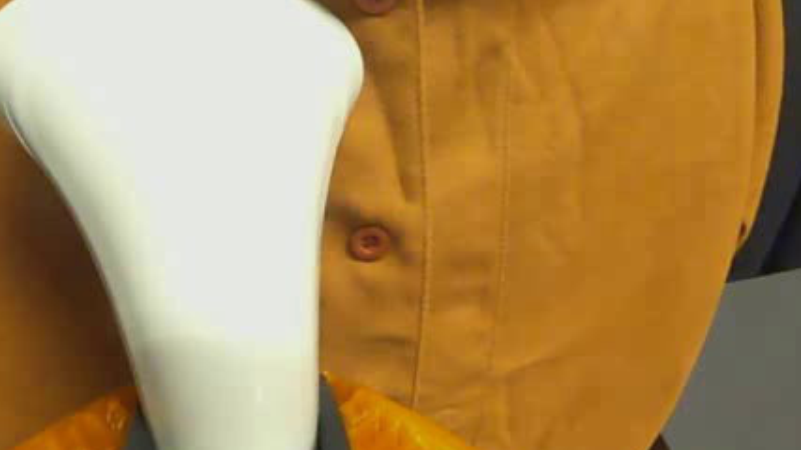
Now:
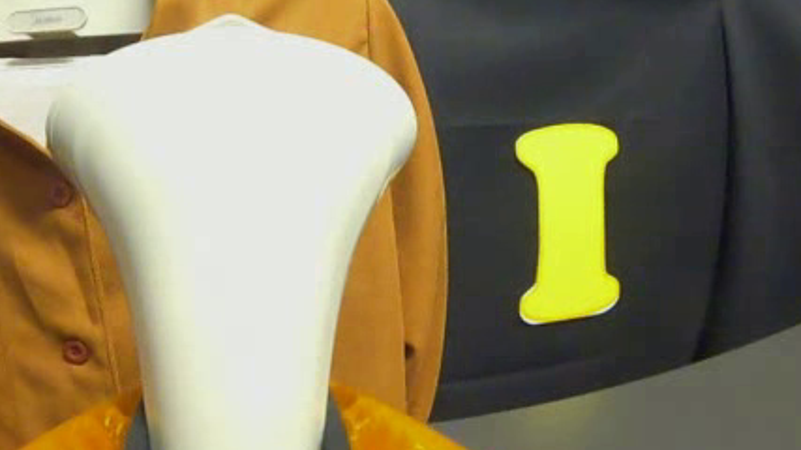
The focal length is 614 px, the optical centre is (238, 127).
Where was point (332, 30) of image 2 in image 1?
out of view
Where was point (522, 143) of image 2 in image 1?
out of view
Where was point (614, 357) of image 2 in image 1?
hidden
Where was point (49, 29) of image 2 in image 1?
out of view
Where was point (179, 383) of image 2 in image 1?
moved
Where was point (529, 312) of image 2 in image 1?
hidden
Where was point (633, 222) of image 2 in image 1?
hidden
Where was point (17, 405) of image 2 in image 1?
hidden
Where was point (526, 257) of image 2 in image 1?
hidden
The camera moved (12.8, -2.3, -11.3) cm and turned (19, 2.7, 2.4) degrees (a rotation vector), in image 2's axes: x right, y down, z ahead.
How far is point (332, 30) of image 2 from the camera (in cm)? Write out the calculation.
In image 1: out of view, so can't triangulate
Depth by eye ~ 34.3 cm
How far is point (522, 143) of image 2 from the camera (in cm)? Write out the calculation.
In image 1: out of view, so can't triangulate
Depth by eye ~ 77.8 cm
